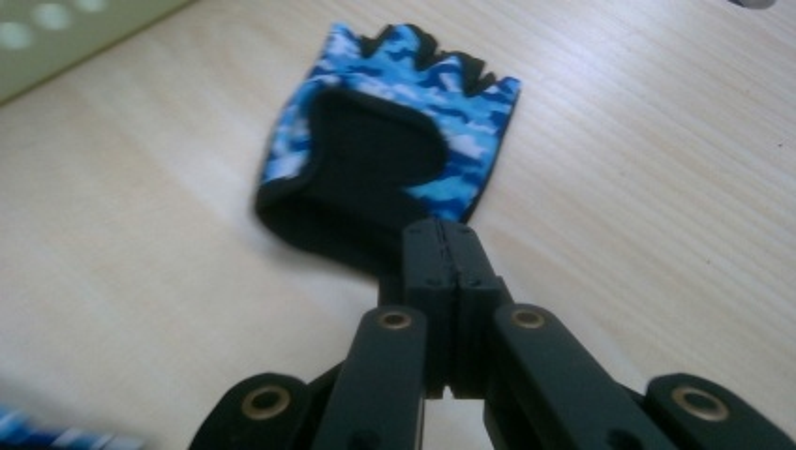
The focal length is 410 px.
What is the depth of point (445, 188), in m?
0.161
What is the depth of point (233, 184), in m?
0.157
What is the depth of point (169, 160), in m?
0.158
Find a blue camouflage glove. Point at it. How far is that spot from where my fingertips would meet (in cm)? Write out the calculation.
Where the fingertips would meet: pixel (429, 248), depth ≈ 11.2 cm
Blue camouflage glove: pixel (387, 132), depth ≈ 16.8 cm
Ahead = object depth − fingertip depth = 16.8 − 11.2 = 5.6 cm
Right of the fingertips ≈ -1.3 cm
Down from the fingertips ≈ -4.5 cm
Total distance = √(ahead² + right² + down²) = √(5.6² + (-1.3)² + (-4.5)²) = 7.3 cm
